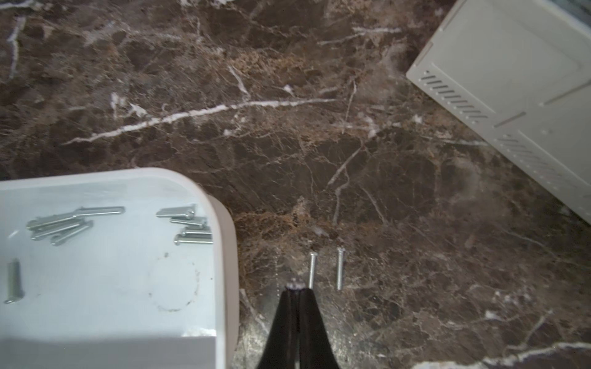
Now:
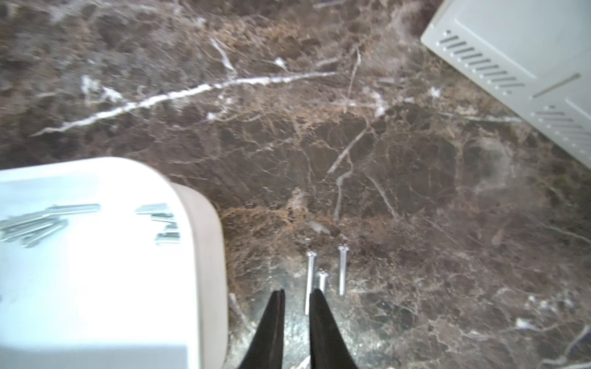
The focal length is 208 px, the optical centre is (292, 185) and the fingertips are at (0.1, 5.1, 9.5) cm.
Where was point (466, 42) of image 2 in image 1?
[441, 81]
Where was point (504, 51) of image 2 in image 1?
[470, 90]
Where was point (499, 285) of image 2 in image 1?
[471, 282]
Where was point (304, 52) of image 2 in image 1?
[308, 81]
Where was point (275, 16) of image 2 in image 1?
[284, 49]
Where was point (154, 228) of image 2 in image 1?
[173, 230]
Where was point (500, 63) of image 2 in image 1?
[468, 99]
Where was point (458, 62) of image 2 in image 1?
[436, 95]
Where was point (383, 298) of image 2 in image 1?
[374, 293]
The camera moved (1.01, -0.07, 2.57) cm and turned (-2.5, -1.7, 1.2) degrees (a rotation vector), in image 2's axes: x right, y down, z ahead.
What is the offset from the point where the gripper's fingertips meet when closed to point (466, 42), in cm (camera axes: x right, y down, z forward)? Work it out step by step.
Match in image 1: (441, 81)
Lens distortion: small
Without the rotation = (441, 81) rotated by (2.5, 1.7, -1.2) degrees = (452, 64)
Disparity in y = 64 - 42 = 22 px
Pixels from centre = 64 - 185 = -121 px
Depth = (focal length * move down - pixels from centre * move ahead) / disparity = (208 * (-0.07) - (-121) * 2.57) / 22 = (-14.56 - (-310.97)) / 22 = 296.41 / 22 = 13.5 cm
Right of the camera ≈ 11.3 cm
Down from the camera ≈ -8.7 cm
From the fingertips = (right, down, depth) - fingertips = (11.3, -8.7, 13.5) - (0.1, 5.1, 9.5) = (11.2, -13.8, 4.0) cm
Between the fingers? no
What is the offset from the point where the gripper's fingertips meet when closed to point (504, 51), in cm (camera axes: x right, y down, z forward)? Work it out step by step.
Match in image 1: (470, 90)
Lens distortion: small
Without the rotation = (470, 90) rotated by (2.5, 1.7, -1.2) degrees = (483, 72)
Disparity in x = 483 - 504 = -21 px
Pixels from centre = 483 - 292 = 191 px
Depth = (focal length * move right - pixels from centre * move ahead) / disparity = (208 * 1.01 - 191 * 2.57) / (-21) = (210.08 - 490.87) / (-21) = -280.79 / (-21) = 13.4 cm
Right of the camera ≈ 13.7 cm
Down from the camera ≈ -8.1 cm
From the fingertips = (right, down, depth) - fingertips = (13.7, -8.1, 13.4) - (0.1, 5.1, 9.5) = (13.6, -13.2, 3.9) cm
Between the fingers? no
